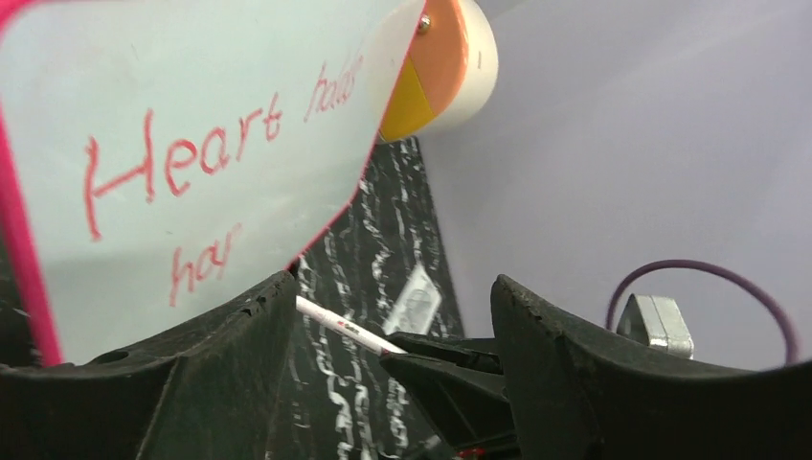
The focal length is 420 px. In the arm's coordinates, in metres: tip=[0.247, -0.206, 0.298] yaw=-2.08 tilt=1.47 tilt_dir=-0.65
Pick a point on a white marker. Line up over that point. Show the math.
White marker: at (330, 320)
Where the gripper would land: (70, 374)
Gap right in the picture ≈ 0.068 m
Gap up in the picture ≈ 0.023 m
Picture right, in the arm's axes = (cos(yaw), sin(yaw)) = (cos(-2.08), sin(-2.08)) = (-0.487, -0.873)
Picture up, in the arm's axes = (-sin(yaw), cos(yaw)) = (0.873, -0.487)
Move = gap right × picture right + gap up × picture up = 0.068 × (-0.487, -0.873) + 0.023 × (0.873, -0.487) = (-0.013, -0.071) m
Goal = tip + move = (0.247, -0.206) + (-0.013, -0.071) = (0.234, -0.277) m
Distance to move = √((-0.013)² + (-0.071)²) = 0.072 m
Lined up to begin with (within 0.02 m)? 0.072 ≥ 0.02, so no
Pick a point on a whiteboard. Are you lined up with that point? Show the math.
Whiteboard: at (192, 109)
Where the gripper would land: (70, 374)
Gap right in the picture ≈ -0.058 m (measured in the arm's xy plane; from this camera angle, the point appears right of the landing spot)
Gap up in the picture ≈ 0.081 m
Picture right, in the arm's axes = (cos(yaw), sin(yaw)) = (cos(-2.08), sin(-2.08)) = (-0.487, -0.873)
Picture up, in the arm's axes = (-sin(yaw), cos(yaw)) = (0.873, -0.487)
Move = gap right × picture right + gap up × picture up = -0.058 × (-0.487, -0.873) + 0.081 × (0.873, -0.487) = (0.099, 0.011) m
Goal = tip + move = (0.247, -0.206) + (0.099, 0.011) = (0.346, -0.195) m
Distance to move = √(0.099² + 0.011²) = 0.100 m
Lined up (within 0.02 m)? 0.100 ≥ 0.02, so no
